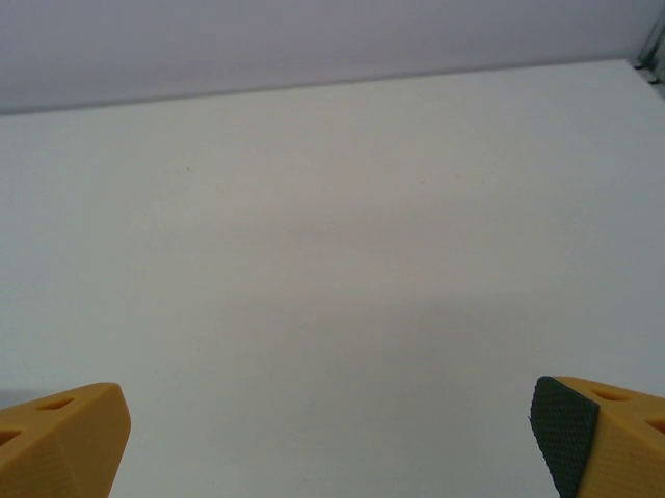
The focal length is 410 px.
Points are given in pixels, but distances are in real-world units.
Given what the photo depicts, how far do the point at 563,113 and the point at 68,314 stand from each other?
0.40 metres

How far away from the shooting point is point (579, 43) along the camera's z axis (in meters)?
0.39

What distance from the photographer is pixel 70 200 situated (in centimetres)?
30.8

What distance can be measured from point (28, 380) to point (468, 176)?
304mm

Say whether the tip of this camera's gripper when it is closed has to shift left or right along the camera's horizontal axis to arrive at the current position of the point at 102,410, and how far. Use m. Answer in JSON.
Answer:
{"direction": "left", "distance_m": 0.050}

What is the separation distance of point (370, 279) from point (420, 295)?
0.102ft

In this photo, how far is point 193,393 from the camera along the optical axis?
0.684 feet

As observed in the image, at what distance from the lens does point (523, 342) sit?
21.6 cm

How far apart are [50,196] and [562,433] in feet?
1.19

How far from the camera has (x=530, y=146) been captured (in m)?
0.32

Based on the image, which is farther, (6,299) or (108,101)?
(108,101)

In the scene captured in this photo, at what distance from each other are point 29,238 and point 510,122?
38.2 centimetres

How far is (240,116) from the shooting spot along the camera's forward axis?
0.37m

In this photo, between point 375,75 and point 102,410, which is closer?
point 102,410

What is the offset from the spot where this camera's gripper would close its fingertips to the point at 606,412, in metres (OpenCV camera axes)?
(0.048, -0.006, -0.021)

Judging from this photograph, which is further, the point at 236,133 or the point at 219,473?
the point at 236,133

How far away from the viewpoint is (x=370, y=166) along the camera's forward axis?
31.3 centimetres

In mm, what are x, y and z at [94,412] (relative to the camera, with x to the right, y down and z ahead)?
(-49, 33, 82)

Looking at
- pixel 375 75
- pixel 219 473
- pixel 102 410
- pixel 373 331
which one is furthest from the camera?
pixel 375 75

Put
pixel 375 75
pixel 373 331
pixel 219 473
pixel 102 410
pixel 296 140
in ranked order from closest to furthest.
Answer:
pixel 102 410, pixel 219 473, pixel 373 331, pixel 296 140, pixel 375 75

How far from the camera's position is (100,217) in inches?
11.60

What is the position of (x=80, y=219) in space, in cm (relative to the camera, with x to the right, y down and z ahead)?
(-18.6, -2.1, 29.5)

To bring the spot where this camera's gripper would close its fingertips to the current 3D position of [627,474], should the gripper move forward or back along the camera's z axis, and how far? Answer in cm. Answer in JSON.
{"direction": "back", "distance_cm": 2.6}

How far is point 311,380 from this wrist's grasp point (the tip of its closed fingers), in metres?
0.12

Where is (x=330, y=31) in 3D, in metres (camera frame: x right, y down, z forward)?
(-0.004, -0.212, 0.394)

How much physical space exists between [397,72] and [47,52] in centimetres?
34.4

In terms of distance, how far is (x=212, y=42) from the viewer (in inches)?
15.53
